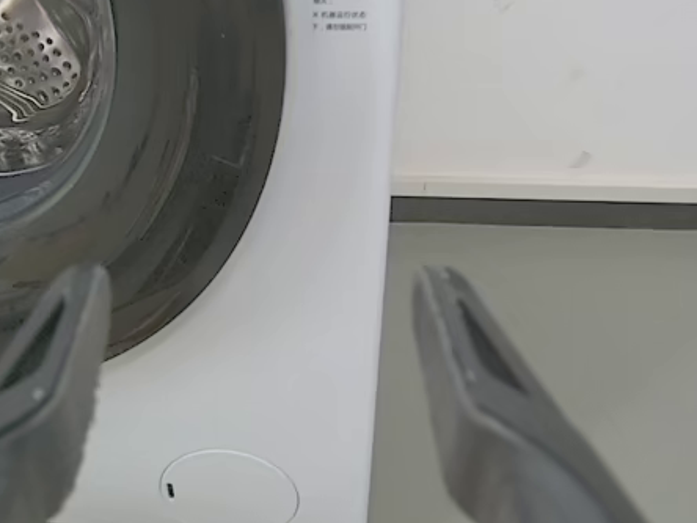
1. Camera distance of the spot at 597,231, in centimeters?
About 115.6 centimeters
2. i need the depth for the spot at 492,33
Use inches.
About 39.9 inches
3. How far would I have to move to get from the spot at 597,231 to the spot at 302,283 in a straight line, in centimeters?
About 75.4 centimeters
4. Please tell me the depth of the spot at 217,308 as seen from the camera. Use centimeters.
About 52.1 centimeters
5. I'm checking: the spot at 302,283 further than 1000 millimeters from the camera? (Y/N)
N
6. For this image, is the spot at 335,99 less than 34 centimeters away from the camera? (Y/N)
N
